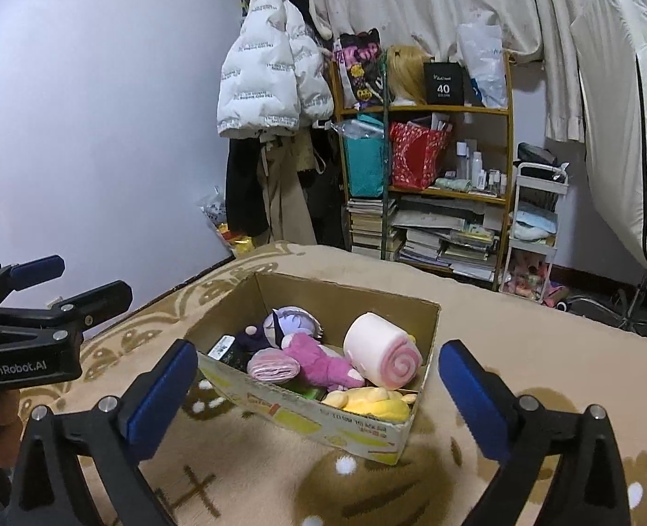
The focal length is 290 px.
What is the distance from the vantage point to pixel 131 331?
46.6cm

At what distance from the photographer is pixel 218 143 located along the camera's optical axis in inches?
49.38

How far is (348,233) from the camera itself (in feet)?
4.300

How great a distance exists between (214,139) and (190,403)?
1.253 metres

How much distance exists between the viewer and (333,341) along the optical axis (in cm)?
38.2

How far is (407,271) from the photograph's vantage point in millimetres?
558

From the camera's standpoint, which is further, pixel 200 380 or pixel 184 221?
pixel 184 221

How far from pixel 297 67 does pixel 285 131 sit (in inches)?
10.72

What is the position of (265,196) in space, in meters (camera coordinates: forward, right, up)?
(1.224, -0.255, 0.289)

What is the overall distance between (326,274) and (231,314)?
0.880 ft

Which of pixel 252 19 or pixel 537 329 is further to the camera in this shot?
pixel 252 19

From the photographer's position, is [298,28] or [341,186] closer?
[298,28]

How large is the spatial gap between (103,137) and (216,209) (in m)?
0.630

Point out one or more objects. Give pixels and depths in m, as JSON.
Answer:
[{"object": "pink roll-cake cushion", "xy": [383, 351], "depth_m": 0.234}, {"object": "purple-haired plush doll", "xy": [289, 323], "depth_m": 0.336}, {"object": "yellow plush", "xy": [373, 402], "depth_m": 0.221}, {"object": "white puffer jacket", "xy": [268, 85], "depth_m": 0.830}, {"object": "cardboard box", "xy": [320, 421], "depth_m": 0.227}, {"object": "folded pink striped cloth", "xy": [273, 366], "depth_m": 0.243}]

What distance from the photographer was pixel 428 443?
250 mm

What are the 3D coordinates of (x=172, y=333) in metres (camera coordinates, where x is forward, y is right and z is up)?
(0.437, -0.260, -0.123)

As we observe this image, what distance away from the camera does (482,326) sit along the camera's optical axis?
0.389 meters

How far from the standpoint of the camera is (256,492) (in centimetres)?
21.9
